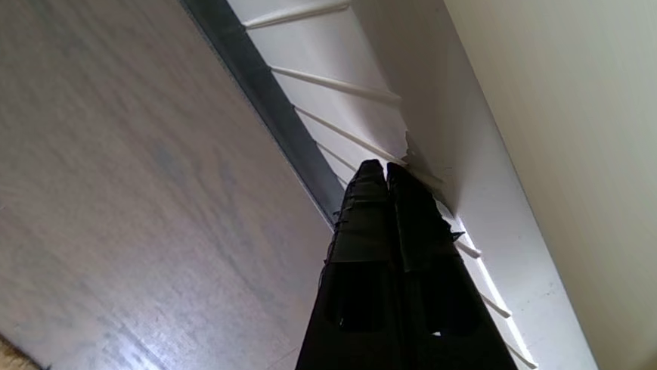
Question: Estimate the distance from the camera to the point at (279, 366).
A) 264.3 cm
B) 60.2 cm
C) 126.1 cm
Answer: B) 60.2 cm

Question: How much farther into the scene does the point at (69, 348) lie than the point at (9, 99)?
A) 7.1 cm
B) 10.3 cm
Answer: A) 7.1 cm

Question: Say the depth of the point at (91, 165).
A) 90.3 cm
B) 47.5 cm
Answer: B) 47.5 cm

Question: From where this photo was taken, how far away is the point at (196, 173)?
A) 50.8 cm
B) 101.7 cm
C) 25.4 cm
D) 12.7 cm
Answer: A) 50.8 cm

